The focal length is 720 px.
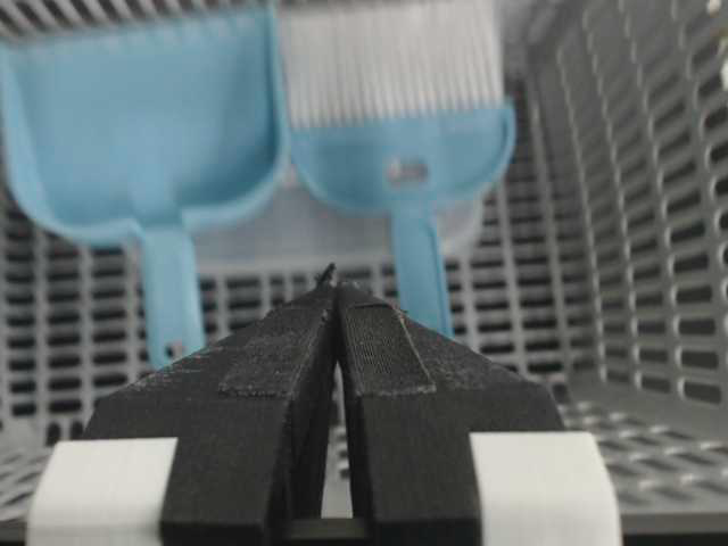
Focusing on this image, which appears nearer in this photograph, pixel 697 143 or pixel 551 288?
pixel 697 143

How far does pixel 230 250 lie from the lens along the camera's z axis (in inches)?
15.85

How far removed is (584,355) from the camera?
1.516ft

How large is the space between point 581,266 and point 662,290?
0.300 ft

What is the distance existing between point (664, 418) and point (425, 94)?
0.719ft

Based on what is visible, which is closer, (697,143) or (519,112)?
(697,143)

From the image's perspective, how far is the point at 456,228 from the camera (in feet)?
1.314

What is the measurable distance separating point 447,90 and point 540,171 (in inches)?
4.10

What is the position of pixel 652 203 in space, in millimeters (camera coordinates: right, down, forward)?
(162, -35, 388)

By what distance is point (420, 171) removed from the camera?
0.403m

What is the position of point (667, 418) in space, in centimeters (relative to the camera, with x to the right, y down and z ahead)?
(16.2, 7.7, 37.0)

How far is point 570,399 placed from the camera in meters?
0.460

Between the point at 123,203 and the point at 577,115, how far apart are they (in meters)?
0.285

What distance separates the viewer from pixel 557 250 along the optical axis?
1.569 feet

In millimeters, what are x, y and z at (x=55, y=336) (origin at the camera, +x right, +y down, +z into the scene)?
(-196, 45, 479)

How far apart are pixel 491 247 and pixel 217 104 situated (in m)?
0.198

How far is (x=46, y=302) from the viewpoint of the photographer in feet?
1.571

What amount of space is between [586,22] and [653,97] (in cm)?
8.2

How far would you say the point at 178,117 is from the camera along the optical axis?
433 mm

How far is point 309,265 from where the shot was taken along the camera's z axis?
0.402m
